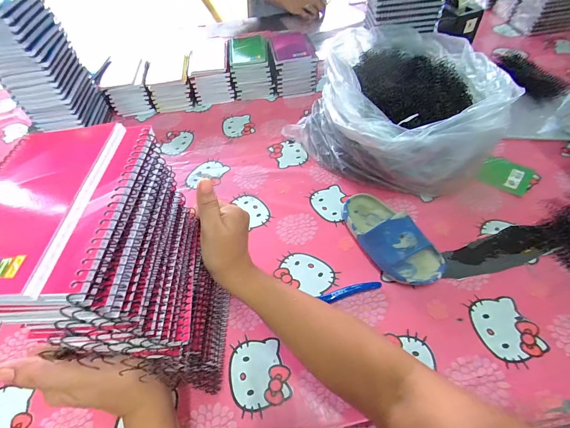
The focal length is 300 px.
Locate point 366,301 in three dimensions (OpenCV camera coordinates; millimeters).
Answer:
(114, 122, 418)

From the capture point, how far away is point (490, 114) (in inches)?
17.13

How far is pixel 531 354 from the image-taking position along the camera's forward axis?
36.1cm

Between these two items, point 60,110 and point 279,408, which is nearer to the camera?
point 279,408

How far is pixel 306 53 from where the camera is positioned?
68.3cm

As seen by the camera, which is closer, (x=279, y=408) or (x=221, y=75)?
(x=279, y=408)

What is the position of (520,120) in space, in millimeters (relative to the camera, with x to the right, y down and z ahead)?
(594, -235, 753)

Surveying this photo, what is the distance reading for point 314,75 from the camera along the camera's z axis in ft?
2.360

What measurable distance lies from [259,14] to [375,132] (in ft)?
3.205

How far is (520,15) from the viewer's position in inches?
35.69

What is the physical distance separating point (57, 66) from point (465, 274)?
0.774 meters

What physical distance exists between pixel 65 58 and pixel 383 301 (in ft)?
2.394

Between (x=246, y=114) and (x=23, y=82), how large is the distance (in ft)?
1.358

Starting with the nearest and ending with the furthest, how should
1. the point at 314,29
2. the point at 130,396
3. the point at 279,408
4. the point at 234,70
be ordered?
the point at 130,396 < the point at 279,408 < the point at 234,70 < the point at 314,29

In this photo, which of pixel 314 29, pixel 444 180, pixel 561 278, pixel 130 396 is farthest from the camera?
pixel 314 29

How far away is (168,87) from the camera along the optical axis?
2.306ft

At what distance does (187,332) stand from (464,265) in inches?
15.68

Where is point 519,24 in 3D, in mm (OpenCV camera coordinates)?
(712, -577, 908)

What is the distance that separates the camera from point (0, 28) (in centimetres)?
45.2

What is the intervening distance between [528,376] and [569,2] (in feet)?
3.290

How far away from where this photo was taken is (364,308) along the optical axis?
415 mm

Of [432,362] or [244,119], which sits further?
[244,119]

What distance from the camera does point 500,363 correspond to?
356 millimetres
